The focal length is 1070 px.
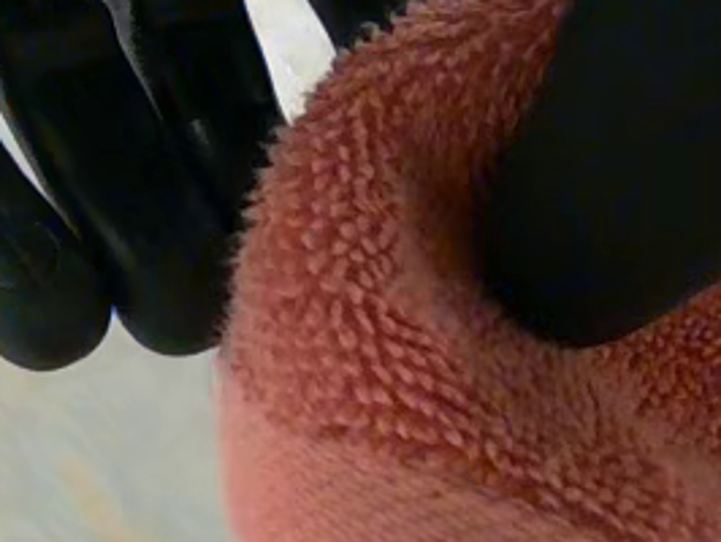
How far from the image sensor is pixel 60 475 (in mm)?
555

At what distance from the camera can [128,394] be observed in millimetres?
564

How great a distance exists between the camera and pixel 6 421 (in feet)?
1.884

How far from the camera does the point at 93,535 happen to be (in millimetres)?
538
